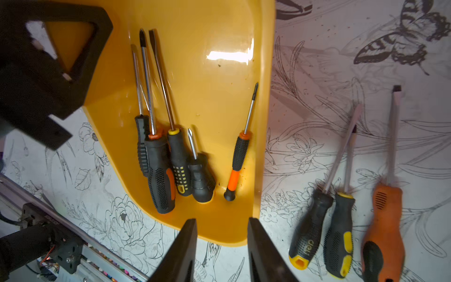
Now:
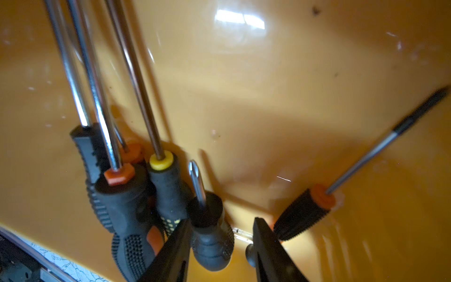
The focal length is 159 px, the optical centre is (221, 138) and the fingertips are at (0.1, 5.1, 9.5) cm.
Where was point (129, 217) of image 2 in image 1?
[158, 156]
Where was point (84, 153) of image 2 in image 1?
[139, 127]
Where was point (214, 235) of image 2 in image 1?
[201, 173]
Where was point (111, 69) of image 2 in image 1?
[154, 92]
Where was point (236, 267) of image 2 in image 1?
[218, 204]
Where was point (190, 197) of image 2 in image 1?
[188, 155]
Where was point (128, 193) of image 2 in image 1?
[159, 141]
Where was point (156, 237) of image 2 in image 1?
[170, 174]
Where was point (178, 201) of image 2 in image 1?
[182, 155]
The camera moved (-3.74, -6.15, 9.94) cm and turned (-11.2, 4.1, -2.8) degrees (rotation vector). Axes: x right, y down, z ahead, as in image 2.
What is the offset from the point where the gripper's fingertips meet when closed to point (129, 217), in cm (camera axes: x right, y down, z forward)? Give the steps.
Match in image 1: (158, 156)
Lens distortion: small
Corrected for the turn = (158, 156) rotated by (11.2, -4.1, 2.8) degrees = (144, 121)
Disparity in y = 121 − 217 = -96 px
Pixels from centre = 121 − 138 = -17 px
Depth = (focal length × move down − pixels from centre × move ahead) ÷ disparity = (159 × (-6.15) − (-17) × 9.94) ÷ (-96) = (-977.85 − (-168.98)) ÷ (-96) = -808.87 ÷ (-96) = 8.4 cm
Right of the camera ≈ -4.9 cm
Down from the camera ≈ 3.9 cm
Offset = (right, down, depth) − fingertips = (-4.9, 3.9, 8.4) − (0.1, 5.1, 9.5) = (-5.0, -1.2, -1.1) cm
If I closed now, would that point be between the fingertips? maybe
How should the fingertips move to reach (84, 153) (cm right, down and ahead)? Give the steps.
Match in image 1: (139, 127)
Lens distortion: small
Corrected for the turn = (139, 127) rotated by (11.2, -4.1, 2.8) degrees = (122, 89)
Disparity in y = 89 − 153 = -64 px
Pixels from centre = 89 − 138 = -49 px
Depth = (focal length × move down − pixels from centre × move ahead) ÷ disparity = (159 × (-6.15) − (-49) × 9.94) ÷ (-64) = (-977.85 − (-487.06)) ÷ (-64) = -490.79 ÷ (-64) = 7.7 cm
Right of the camera = (x − centre x) × depth ÷ focal length = (84 − 221) × 7.7 ÷ 159 = -6.6 cm
Down from the camera = (y − centre y) × depth ÷ focal length = (153 − 138) × 7.7 ÷ 159 = 0.7 cm
Offset = (right, down, depth) − fingertips = (-6.6, 0.7, 7.7) − (0.1, 5.1, 9.5) = (-6.7, -4.4, -1.8) cm
If I closed now, would that point be between the fingertips? no
